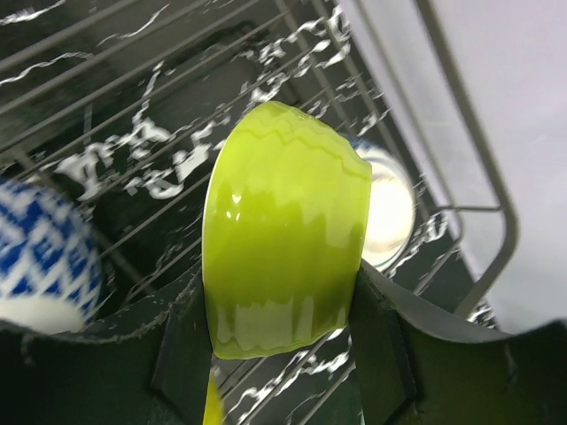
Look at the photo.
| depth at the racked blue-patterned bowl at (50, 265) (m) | 0.13 |
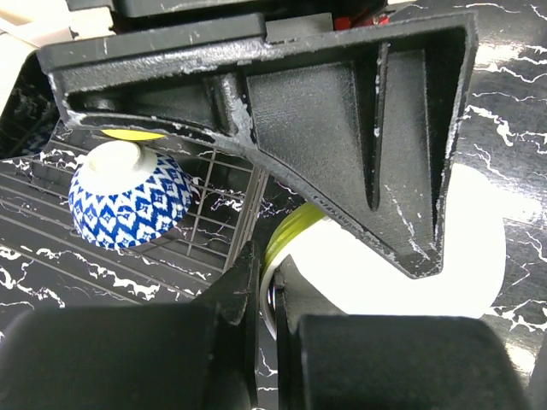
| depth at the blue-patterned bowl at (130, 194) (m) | 0.28 |
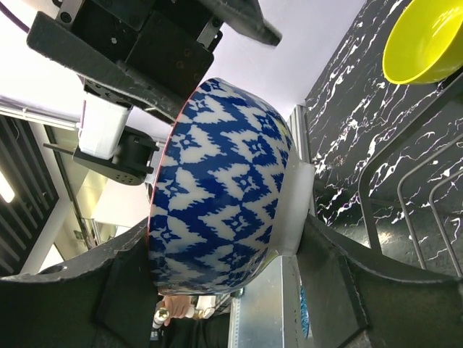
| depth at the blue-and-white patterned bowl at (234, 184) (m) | 0.11 |
